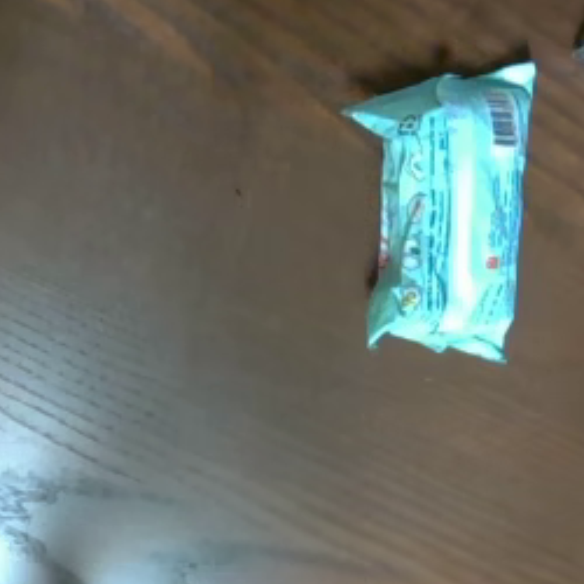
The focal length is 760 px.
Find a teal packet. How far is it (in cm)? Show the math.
Location: (452, 124)
Opposite edges: (418, 342), (442, 77)
Size in the image = sqrt((442 - 418)^2 + (342 - 77)^2) = 266 px
Actual size: about 10.8 cm
Depth = focal length * actual size / size in the image = 760 * 10.8 / 266 = 30.9 cm
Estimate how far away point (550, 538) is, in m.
0.383
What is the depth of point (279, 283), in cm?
34.4
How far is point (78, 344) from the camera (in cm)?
34.3
